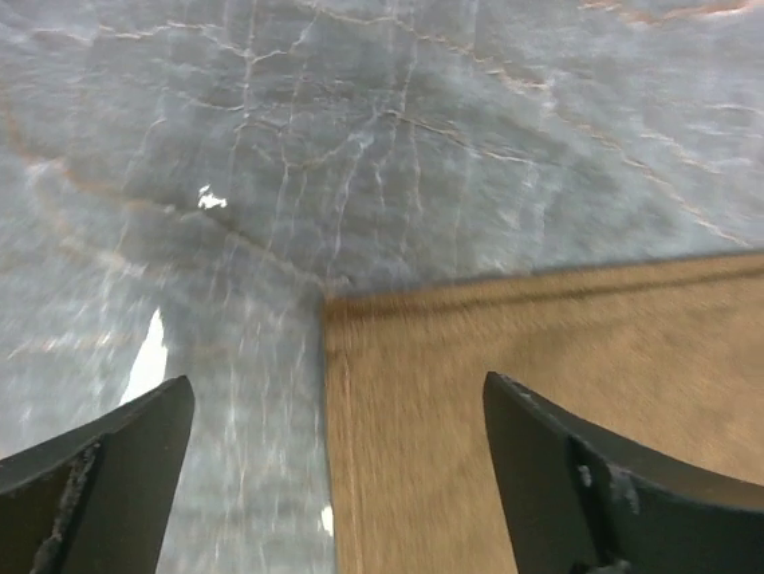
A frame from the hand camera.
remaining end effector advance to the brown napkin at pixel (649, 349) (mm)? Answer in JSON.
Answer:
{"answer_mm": 32}
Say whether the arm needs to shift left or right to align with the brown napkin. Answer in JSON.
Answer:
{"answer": "right"}
